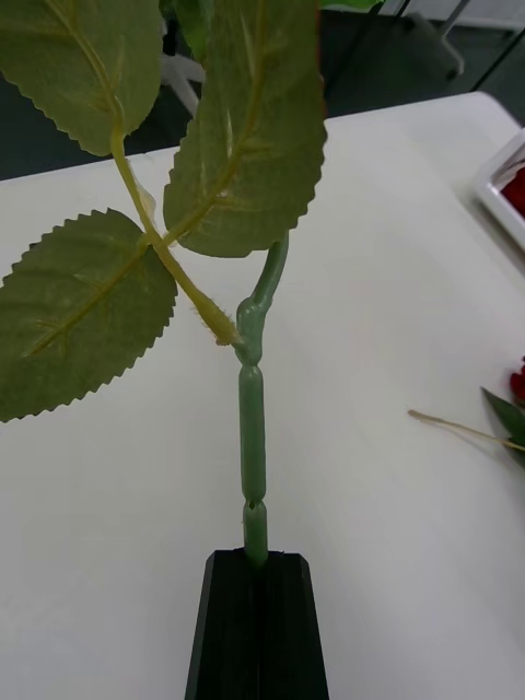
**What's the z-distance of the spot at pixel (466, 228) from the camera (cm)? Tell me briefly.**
Maybe 63.6 centimetres.

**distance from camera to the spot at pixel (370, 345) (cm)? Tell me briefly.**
Depth: 44.3 centimetres.

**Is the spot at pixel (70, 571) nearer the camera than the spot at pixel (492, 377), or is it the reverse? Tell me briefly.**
Looks like the spot at pixel (70, 571).

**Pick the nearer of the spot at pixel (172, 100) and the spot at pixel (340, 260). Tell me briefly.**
The spot at pixel (340, 260), by the look of it.

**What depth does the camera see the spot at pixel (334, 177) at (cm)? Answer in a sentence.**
It's about 55.0 centimetres away.

